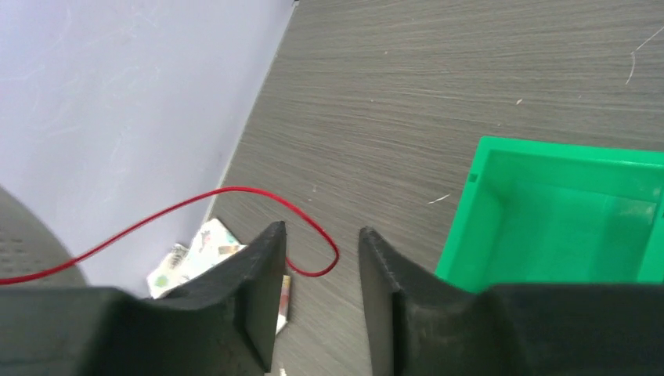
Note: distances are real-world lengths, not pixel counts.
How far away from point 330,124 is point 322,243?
6.93 inches

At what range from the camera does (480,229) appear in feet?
0.918

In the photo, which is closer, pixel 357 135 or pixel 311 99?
pixel 357 135

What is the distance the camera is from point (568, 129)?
297 mm

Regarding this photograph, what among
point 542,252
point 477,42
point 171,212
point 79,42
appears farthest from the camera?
point 171,212

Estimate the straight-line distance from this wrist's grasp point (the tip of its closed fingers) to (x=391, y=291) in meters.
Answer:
0.075

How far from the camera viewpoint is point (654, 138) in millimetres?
258

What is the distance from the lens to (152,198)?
0.660 meters

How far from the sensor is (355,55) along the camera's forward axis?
1.660ft

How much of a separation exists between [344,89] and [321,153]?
0.100 meters

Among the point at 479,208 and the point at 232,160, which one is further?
the point at 232,160

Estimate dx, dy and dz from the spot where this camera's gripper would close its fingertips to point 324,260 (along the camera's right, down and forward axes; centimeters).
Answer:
(-0.1, 7.0, 28.7)

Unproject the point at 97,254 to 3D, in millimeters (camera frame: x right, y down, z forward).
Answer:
(-427, 116, 622)

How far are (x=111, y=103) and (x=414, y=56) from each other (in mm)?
497

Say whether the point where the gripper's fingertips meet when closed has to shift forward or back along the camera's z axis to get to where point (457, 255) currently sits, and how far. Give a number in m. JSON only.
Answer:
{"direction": "forward", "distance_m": 0.109}

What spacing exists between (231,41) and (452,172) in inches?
20.89

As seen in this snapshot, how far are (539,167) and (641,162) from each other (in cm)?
6.5

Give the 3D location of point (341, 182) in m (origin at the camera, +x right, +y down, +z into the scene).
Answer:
(0.019, -0.013, 0.454)

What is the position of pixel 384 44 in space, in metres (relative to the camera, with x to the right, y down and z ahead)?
(0.080, -0.207, 0.473)

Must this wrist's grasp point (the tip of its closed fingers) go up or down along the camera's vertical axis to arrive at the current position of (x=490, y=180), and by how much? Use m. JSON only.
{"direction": "up", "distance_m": 0.027}

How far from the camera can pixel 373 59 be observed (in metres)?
0.479

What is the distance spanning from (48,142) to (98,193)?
0.361 ft

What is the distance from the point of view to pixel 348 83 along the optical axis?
0.501 metres

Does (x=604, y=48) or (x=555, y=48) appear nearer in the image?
(x=604, y=48)

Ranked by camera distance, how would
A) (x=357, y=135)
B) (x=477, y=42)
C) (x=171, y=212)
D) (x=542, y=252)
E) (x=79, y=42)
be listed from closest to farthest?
(x=542, y=252) < (x=477, y=42) < (x=357, y=135) < (x=79, y=42) < (x=171, y=212)

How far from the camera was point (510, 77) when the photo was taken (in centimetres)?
34.4

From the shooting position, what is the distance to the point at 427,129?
0.391m
